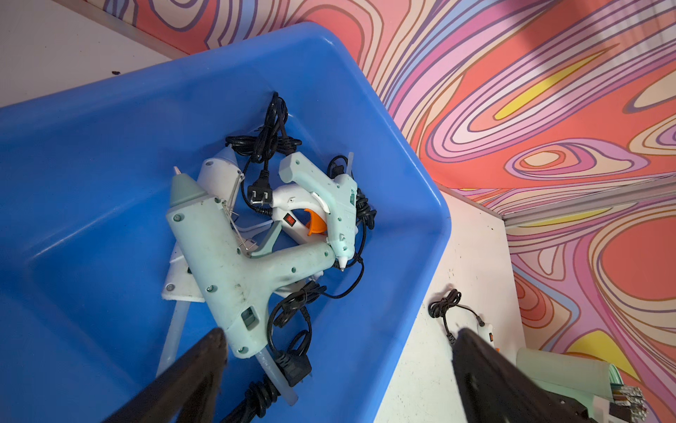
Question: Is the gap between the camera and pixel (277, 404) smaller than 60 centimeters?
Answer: yes

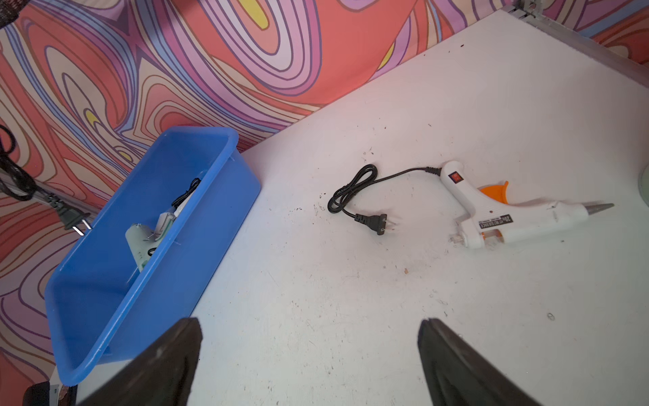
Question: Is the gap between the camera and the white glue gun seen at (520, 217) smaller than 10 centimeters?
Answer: no

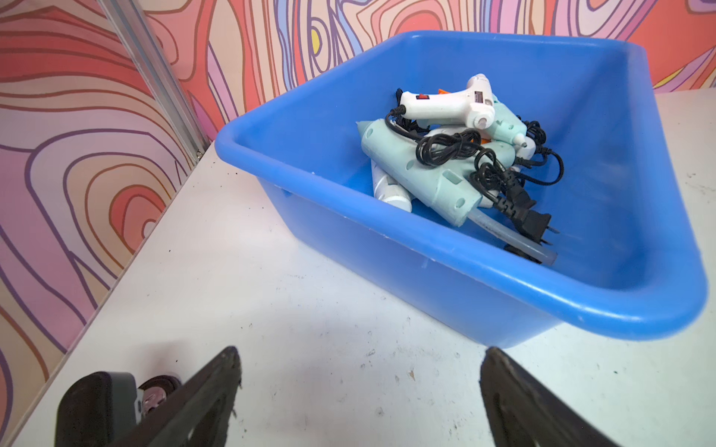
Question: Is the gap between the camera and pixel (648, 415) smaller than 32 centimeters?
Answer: yes

